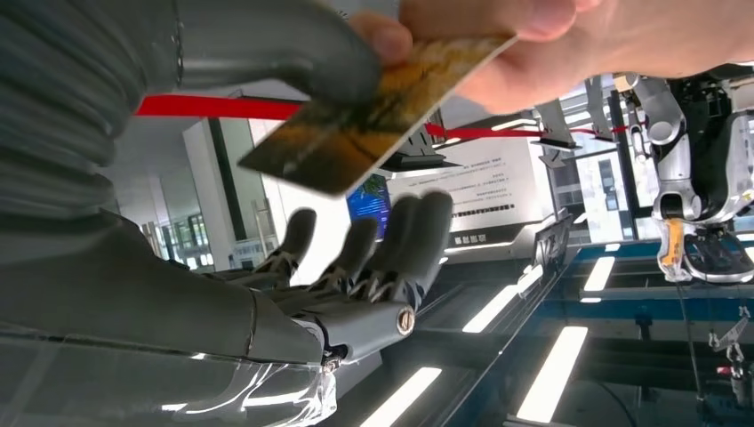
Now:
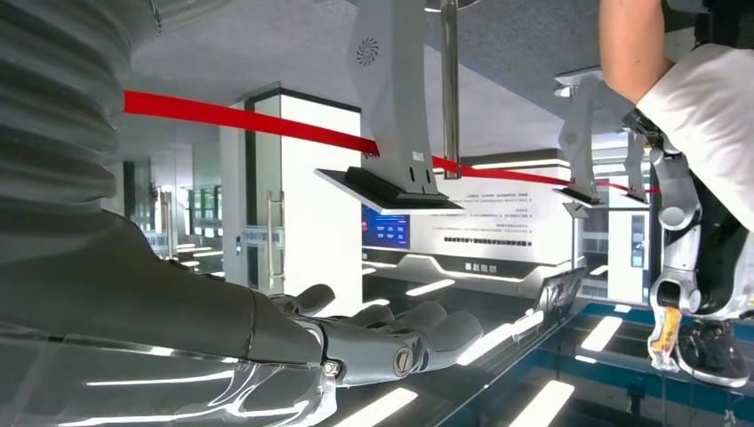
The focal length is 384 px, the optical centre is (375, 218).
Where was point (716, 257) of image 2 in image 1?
[706, 162]
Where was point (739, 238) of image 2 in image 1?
[724, 140]
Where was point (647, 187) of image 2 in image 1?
[611, 127]
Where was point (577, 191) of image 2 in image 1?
[553, 139]
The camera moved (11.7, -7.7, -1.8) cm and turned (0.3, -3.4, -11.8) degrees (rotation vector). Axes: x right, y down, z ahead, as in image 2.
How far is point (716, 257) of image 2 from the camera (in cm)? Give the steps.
Same point in image 1: (706, 162)
Lens distortion: small
With the camera's turn undone = (706, 162) rotated by (-0.3, 3.4, 11.8) degrees = (752, 236)
Shift in x = 752 - 716 = 36 px
Pixels from centre = 752 - 375 = 377 px
Depth = (focal length * move right - pixels from centre * move ahead) / shift = (384 * 11.7 - 377 * (-1.8)) / 36 = (4492.8 - (-678.6)) / 36 = 5171.4 / 36 = 143.6 cm
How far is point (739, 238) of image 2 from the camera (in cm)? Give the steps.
Same point in image 1: (724, 140)
Lens distortion: small
With the camera's turn undone = (724, 140) rotated by (-0.3, 3.4, 11.8) degrees = (777, 217)
Shift in x = 777 - 739 = 38 px
Pixels from centre = 777 - 375 = 402 px
Depth = (focal length * move right - pixels from centre * move ahead) / shift = (384 * 11.7 - 402 * (-1.8)) / 38 = (4492.8 - (-723.6)) / 38 = 5216.4 / 38 = 137.3 cm
